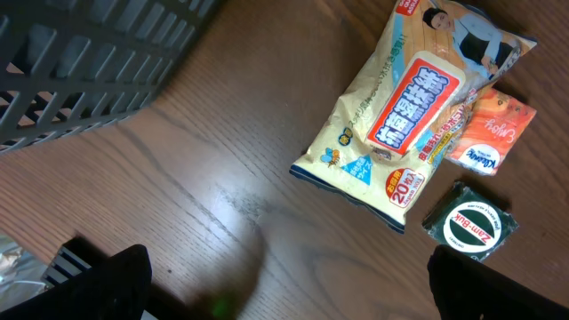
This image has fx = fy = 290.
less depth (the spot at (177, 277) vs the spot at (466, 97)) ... the spot at (466, 97)
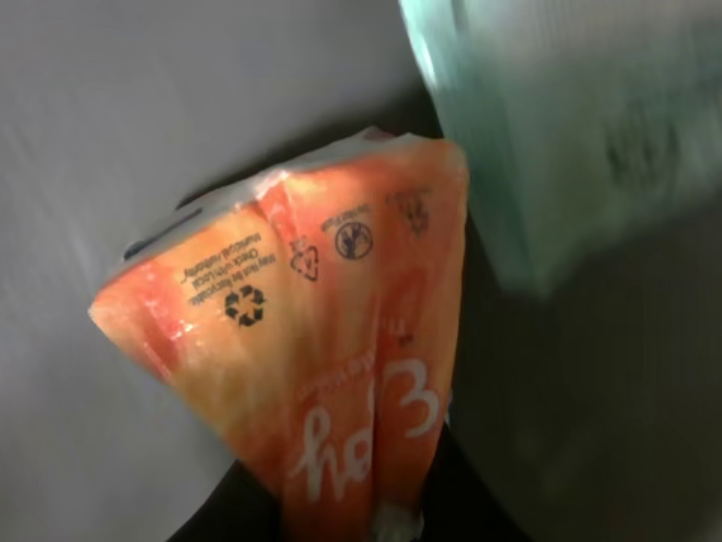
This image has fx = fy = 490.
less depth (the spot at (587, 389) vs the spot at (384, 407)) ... the spot at (384, 407)
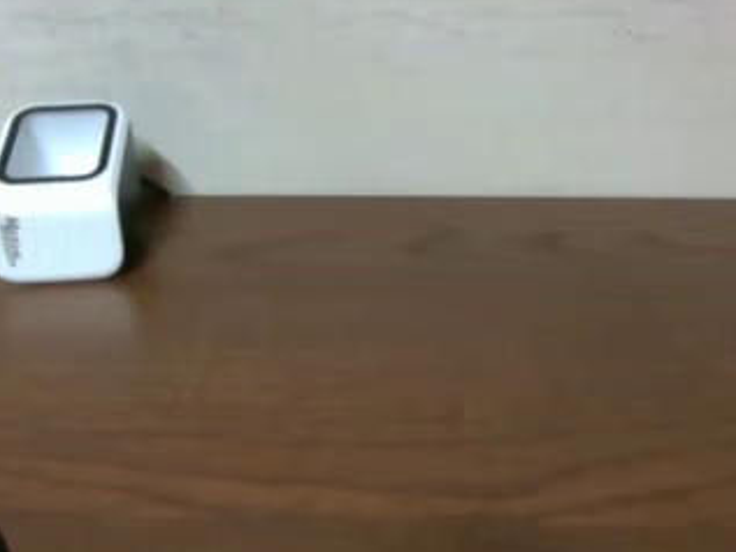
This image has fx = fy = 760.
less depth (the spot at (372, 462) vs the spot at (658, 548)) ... the spot at (658, 548)
